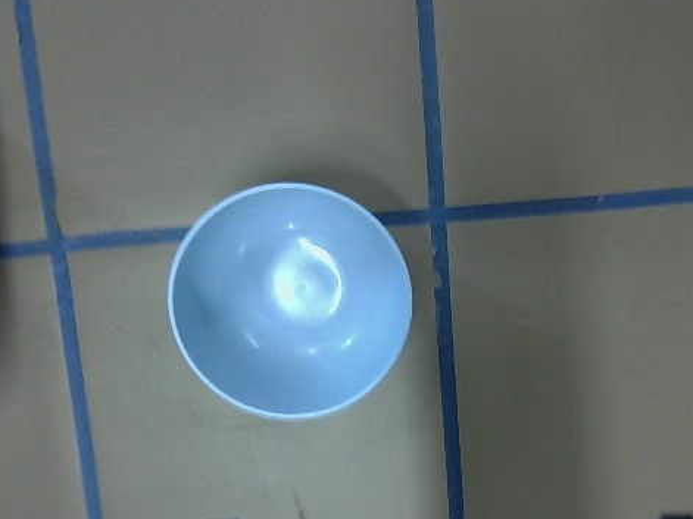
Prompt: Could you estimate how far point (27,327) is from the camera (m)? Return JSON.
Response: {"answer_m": 0.445}

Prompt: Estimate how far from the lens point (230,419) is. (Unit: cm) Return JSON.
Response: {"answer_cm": 44.5}

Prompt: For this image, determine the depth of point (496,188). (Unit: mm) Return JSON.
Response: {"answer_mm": 414}

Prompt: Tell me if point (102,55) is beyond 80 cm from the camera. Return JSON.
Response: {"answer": false}

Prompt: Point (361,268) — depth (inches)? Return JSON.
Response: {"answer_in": 16.4}

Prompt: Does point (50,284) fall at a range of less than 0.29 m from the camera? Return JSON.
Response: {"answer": false}

